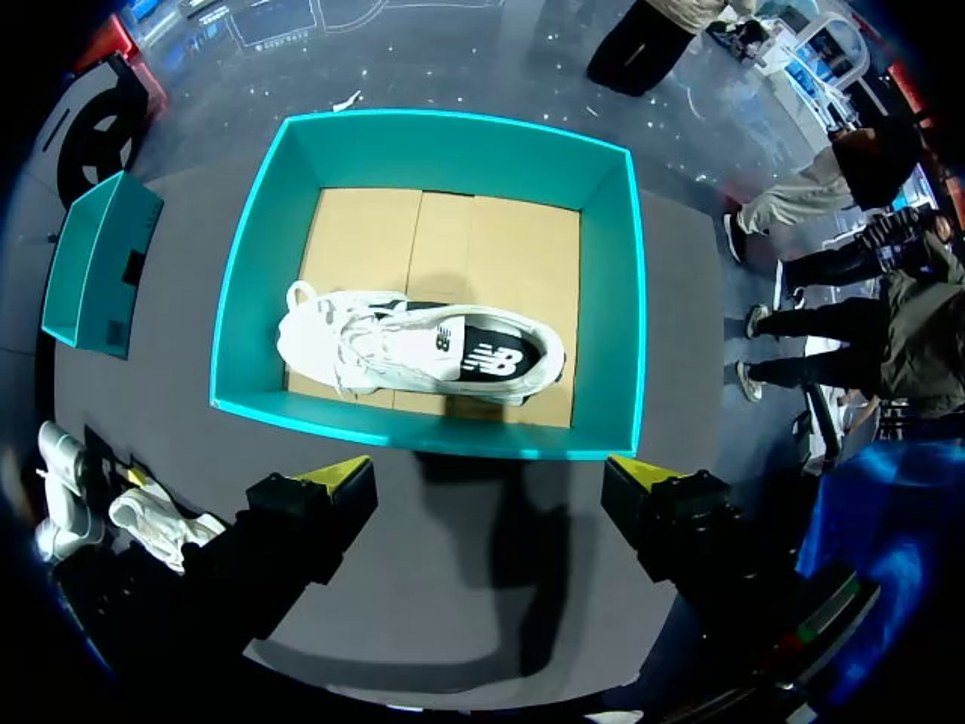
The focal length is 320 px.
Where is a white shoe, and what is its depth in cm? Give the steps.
Position in the image: (428, 347)
Opposite edges: (417, 391), (426, 306)
Apparent size = √((426 − 417)² + (391 − 306)²) = 85 px
Physical size ≈ 7.3 cm
Distance = focal length × physical size / apparent size = 320 × 7.3 / 85 = 27.5 cm
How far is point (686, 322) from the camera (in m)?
0.42
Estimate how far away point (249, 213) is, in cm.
21.4
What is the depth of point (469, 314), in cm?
27.1
